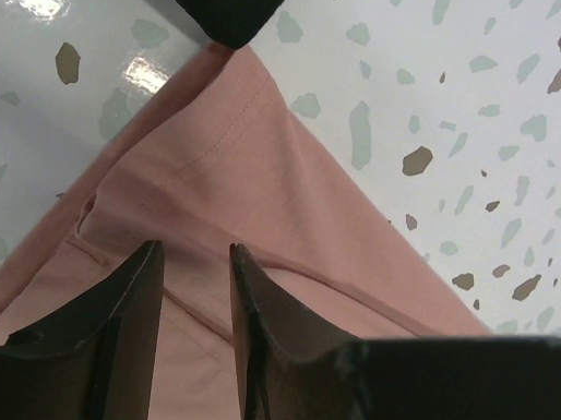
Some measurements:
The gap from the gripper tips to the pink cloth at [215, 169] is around 3 cm.
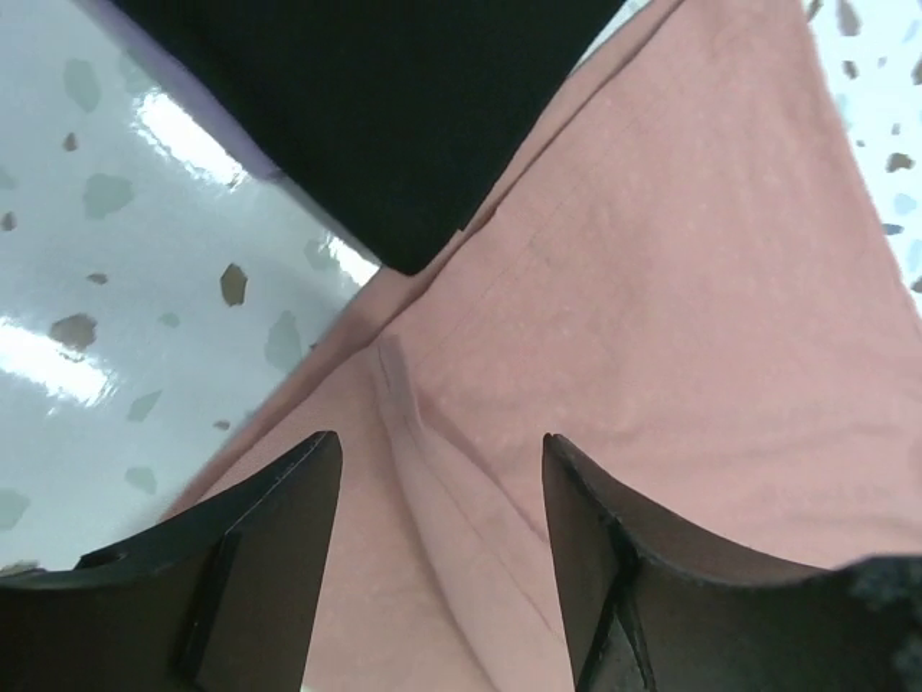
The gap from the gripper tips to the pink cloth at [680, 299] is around 16 cm.
